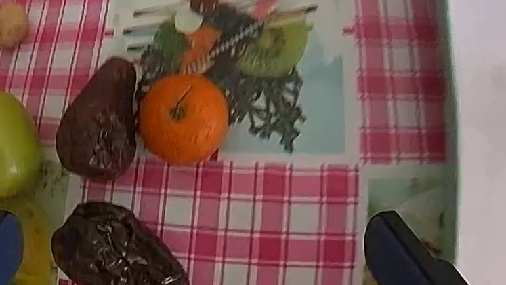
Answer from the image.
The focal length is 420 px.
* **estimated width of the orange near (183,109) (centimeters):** 3.5
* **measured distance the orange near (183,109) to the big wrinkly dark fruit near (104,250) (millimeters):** 60
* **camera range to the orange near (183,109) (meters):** 0.157
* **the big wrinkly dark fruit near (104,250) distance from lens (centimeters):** 14.2
